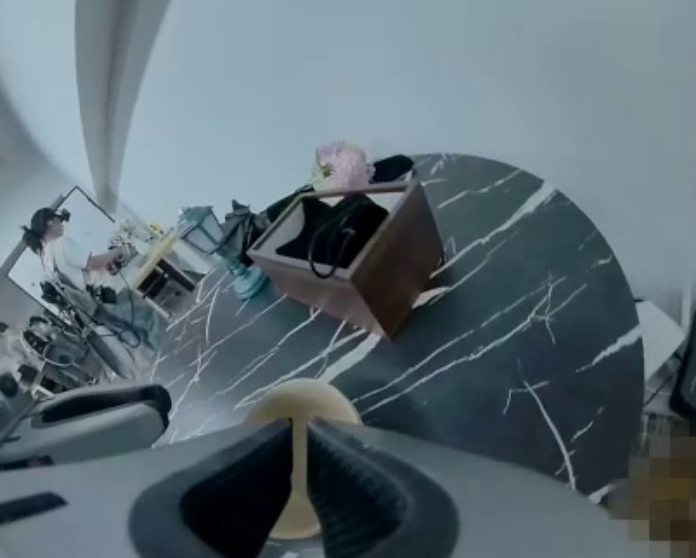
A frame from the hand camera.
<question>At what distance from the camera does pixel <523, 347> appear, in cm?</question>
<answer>19.5</answer>
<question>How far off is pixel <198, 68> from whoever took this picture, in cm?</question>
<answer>51.3</answer>
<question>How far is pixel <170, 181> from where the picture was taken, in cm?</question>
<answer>111.4</answer>
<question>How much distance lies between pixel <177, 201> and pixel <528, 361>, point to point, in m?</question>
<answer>1.653</answer>
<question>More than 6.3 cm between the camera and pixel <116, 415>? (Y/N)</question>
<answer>Y</answer>
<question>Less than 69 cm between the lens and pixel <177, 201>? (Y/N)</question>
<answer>N</answer>
